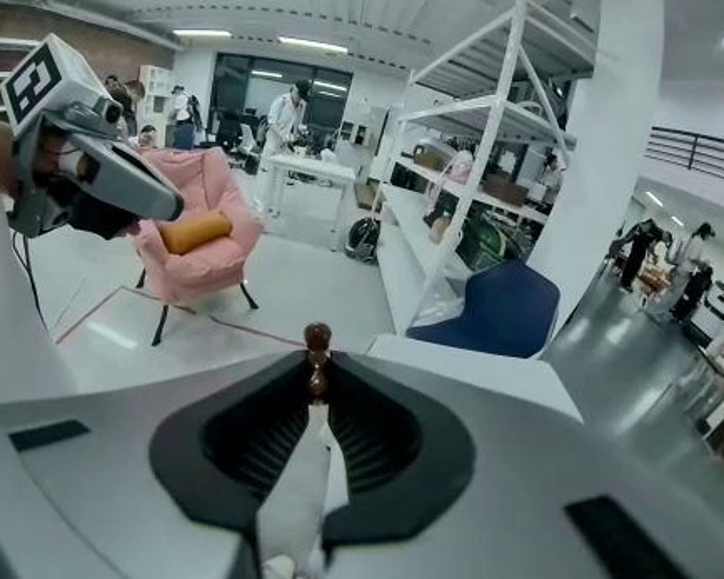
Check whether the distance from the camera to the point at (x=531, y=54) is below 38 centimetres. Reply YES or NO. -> NO.
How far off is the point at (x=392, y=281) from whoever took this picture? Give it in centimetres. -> 209.4 centimetres.
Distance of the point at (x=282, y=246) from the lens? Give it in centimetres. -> 247.2 centimetres.
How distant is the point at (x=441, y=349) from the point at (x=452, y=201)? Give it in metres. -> 1.397 metres.
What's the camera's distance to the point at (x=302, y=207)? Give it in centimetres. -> 363.4 centimetres.
